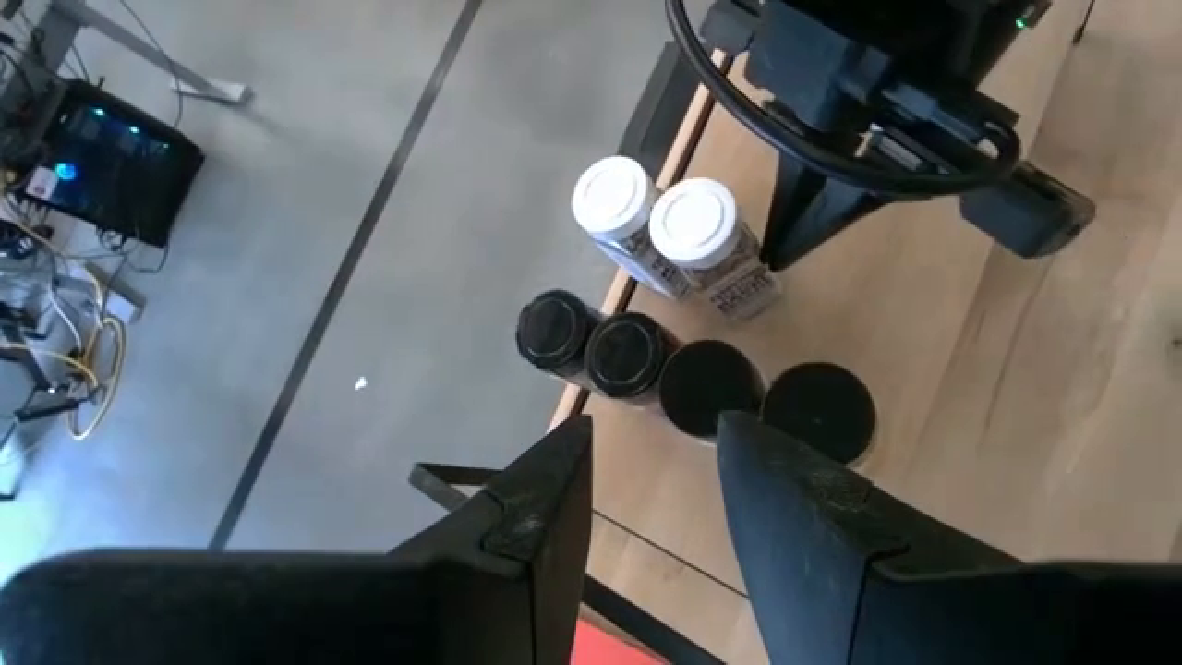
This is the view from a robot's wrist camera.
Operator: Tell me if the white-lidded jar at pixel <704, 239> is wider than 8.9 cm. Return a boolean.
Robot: False
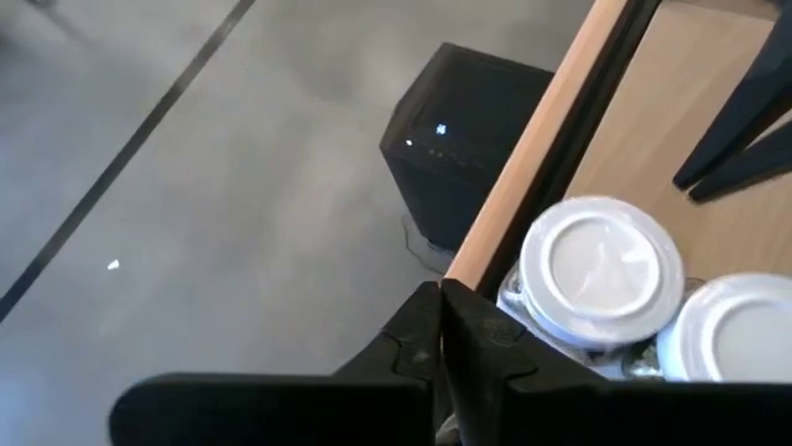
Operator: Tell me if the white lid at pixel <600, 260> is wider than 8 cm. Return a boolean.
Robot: False
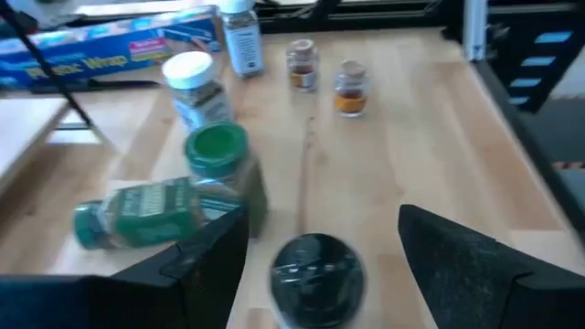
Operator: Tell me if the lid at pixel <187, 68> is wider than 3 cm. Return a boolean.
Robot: True
